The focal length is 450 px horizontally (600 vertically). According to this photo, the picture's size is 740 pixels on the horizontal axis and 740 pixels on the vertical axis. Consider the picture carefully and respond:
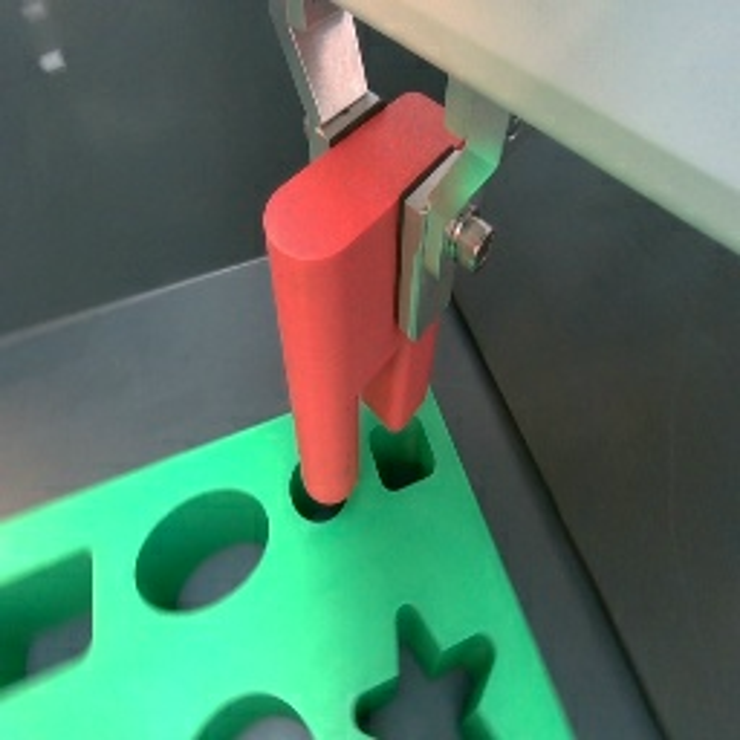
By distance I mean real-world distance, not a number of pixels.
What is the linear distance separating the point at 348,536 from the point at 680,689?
15.1 cm

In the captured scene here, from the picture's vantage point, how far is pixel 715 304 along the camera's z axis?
0.665 feet

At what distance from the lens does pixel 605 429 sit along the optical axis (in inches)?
9.01

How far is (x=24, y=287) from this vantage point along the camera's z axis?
0.963 ft

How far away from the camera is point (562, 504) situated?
239mm

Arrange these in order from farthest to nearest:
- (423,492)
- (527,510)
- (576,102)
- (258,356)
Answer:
(258,356)
(527,510)
(423,492)
(576,102)

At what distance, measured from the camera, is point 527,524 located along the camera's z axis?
0.808ft

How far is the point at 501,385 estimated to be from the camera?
277 millimetres

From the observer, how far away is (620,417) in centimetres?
22.5

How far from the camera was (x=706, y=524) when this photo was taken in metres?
0.194

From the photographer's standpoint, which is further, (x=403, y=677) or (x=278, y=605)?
(x=403, y=677)

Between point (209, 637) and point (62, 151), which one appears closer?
point (209, 637)

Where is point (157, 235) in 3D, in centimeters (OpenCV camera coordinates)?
(-14.0, -6.9, 30.8)

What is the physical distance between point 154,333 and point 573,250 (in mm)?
268

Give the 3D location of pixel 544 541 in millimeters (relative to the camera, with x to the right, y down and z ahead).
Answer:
(99, 70, 242)

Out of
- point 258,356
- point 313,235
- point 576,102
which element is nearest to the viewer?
point 576,102

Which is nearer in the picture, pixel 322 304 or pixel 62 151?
pixel 322 304

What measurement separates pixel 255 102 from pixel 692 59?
0.275m

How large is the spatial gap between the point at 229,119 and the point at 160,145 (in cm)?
4.5

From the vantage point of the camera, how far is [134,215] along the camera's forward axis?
11.69 inches

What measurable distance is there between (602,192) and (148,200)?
0.912ft

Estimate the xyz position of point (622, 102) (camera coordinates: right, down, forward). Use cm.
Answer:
(3.7, -2.9, 6.4)

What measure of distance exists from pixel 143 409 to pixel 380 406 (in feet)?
0.582
